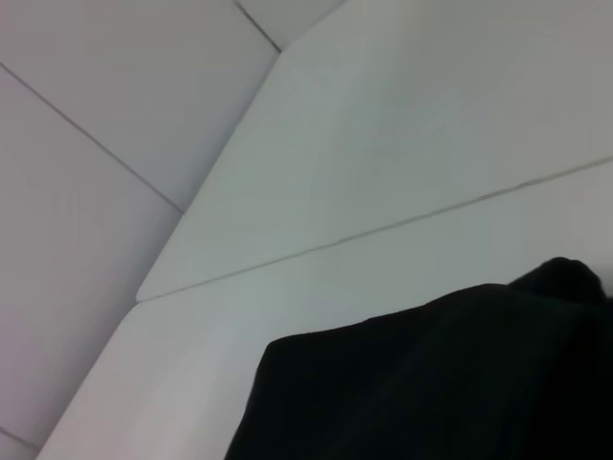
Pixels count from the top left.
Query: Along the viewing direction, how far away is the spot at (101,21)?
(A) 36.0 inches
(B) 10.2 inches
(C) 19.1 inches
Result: A
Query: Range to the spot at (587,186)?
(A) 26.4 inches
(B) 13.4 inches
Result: B
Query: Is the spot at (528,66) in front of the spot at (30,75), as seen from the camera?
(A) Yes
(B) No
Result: A
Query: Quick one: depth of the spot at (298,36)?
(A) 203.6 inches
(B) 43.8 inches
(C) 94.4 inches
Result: B
